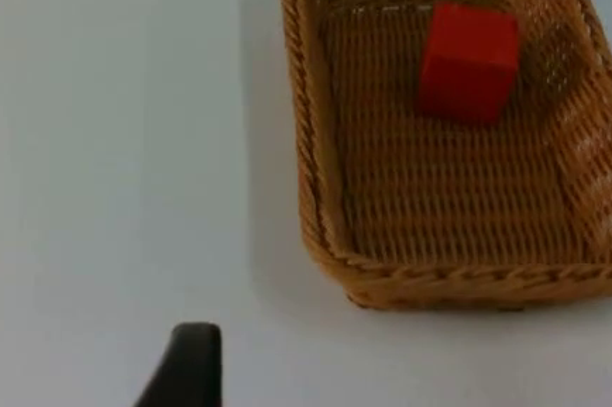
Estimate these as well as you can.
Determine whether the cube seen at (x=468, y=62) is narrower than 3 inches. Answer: yes
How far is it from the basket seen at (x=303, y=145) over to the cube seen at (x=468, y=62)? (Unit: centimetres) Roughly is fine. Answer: 12 centimetres
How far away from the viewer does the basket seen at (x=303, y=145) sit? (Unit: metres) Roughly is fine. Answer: 0.45 metres
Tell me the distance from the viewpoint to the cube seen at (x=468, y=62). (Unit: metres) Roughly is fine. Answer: 0.50 metres
